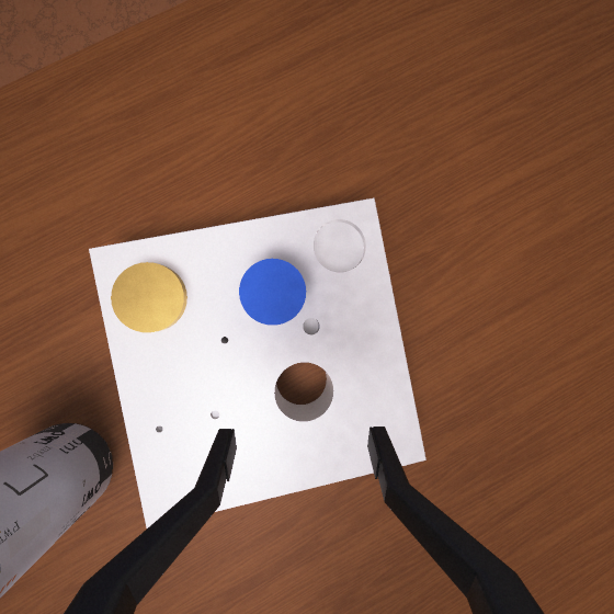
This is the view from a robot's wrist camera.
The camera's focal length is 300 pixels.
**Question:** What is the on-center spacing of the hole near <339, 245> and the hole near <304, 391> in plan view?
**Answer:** 11.6 cm

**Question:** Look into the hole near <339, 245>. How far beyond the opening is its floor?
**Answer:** 0.7 cm

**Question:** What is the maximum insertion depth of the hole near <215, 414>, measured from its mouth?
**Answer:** 0.4 cm

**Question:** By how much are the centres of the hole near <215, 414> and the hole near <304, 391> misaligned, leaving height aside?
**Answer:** 6.9 cm

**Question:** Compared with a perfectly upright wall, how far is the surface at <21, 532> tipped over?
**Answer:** 0 deg

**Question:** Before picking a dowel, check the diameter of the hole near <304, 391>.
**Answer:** 4.6 cm

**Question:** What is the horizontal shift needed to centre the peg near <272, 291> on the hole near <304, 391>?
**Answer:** 7.9 cm

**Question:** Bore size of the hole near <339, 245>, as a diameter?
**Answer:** 4.1 cm

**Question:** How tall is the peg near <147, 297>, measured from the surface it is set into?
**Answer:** 0.8 cm

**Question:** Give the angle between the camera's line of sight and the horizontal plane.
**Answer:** 86 deg

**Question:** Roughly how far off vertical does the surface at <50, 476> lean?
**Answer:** 0 deg

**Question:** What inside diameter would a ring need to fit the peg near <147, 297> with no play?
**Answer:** 5.1 cm

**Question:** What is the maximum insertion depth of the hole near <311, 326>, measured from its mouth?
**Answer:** 0.8 cm

